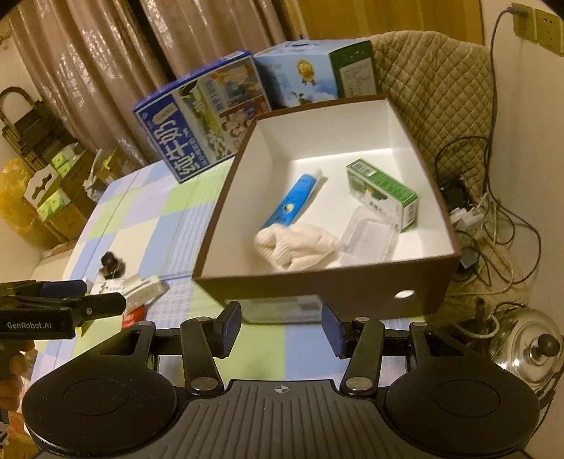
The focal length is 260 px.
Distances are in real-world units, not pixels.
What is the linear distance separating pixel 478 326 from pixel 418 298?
29.9cm

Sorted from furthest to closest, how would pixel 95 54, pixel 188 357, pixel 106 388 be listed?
pixel 95 54 → pixel 188 357 → pixel 106 388

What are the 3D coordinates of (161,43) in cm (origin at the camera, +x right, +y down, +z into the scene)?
(-68.1, -114.3, 106.3)

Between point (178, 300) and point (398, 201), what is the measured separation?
1.156 ft

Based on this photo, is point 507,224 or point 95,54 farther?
point 95,54

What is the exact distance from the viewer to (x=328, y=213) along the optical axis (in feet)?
1.337

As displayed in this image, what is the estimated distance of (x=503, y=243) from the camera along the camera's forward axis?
580 millimetres

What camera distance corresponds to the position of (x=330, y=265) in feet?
1.141

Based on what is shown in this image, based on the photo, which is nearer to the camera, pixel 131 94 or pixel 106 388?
pixel 106 388

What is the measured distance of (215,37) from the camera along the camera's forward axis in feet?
3.520

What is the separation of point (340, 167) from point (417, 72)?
35.1 cm

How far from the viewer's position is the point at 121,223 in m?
0.596

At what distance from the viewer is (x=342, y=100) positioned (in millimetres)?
402

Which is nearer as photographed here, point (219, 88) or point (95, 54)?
point (219, 88)

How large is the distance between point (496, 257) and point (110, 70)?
83.54 inches

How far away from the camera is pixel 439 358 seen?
0.062 m

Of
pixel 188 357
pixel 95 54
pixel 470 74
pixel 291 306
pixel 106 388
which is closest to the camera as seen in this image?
pixel 106 388

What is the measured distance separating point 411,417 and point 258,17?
149.6 cm

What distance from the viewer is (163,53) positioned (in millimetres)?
1143

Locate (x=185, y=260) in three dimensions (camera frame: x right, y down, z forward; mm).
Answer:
(-166, 27, 441)

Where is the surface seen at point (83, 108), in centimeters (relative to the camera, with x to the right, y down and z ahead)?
(-141.1, -97.5, 130.8)

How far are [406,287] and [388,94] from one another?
53.3 cm

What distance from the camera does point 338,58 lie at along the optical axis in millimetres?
365
